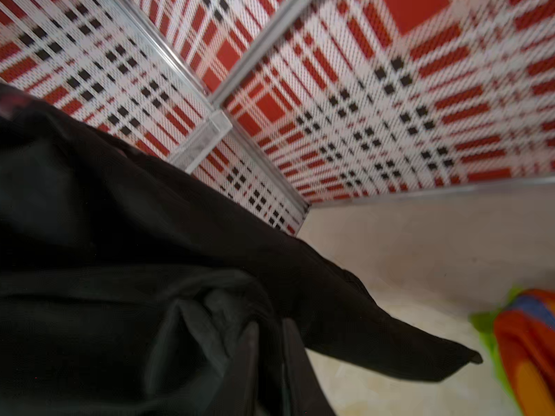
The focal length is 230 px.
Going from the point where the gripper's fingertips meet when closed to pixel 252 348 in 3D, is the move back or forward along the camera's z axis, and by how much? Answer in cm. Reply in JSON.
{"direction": "back", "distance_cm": 2.2}

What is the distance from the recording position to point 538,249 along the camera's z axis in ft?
1.124

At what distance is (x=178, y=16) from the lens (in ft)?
1.763

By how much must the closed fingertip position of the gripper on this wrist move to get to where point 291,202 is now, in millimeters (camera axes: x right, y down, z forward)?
(57, -67, 786)

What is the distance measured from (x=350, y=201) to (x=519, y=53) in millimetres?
446

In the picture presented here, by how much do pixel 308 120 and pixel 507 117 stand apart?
1.204ft

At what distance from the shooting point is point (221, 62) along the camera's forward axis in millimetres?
581

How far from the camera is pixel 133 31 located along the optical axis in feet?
1.968

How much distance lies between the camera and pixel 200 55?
0.596 metres

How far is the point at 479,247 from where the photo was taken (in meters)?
0.395

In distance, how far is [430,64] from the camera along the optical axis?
0.382 metres

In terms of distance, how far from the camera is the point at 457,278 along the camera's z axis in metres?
0.388

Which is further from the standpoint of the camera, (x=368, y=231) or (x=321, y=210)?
(x=321, y=210)

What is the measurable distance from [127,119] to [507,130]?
807mm

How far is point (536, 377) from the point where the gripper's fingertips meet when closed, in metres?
0.258

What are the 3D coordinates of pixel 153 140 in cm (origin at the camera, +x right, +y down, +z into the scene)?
(-33.4, -17.2, 61.9)

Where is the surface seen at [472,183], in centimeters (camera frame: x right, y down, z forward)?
(41.3, -4.8, 50.2)

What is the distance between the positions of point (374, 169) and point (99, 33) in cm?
76.5

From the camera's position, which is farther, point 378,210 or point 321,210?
point 321,210

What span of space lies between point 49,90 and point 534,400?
87.1 centimetres

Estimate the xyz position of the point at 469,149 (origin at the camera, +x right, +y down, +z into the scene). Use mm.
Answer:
(375, -108, 462)

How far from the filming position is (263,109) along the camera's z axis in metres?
0.635

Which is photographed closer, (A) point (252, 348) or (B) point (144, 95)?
(A) point (252, 348)

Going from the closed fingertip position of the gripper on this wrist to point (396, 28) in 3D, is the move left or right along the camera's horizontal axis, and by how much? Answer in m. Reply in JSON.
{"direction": "right", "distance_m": 0.190}

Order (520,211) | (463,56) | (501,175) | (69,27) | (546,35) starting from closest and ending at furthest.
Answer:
(546,35) → (463,56) → (520,211) → (501,175) → (69,27)

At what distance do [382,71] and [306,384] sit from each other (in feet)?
1.608

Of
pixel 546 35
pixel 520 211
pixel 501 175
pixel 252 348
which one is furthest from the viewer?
pixel 501 175
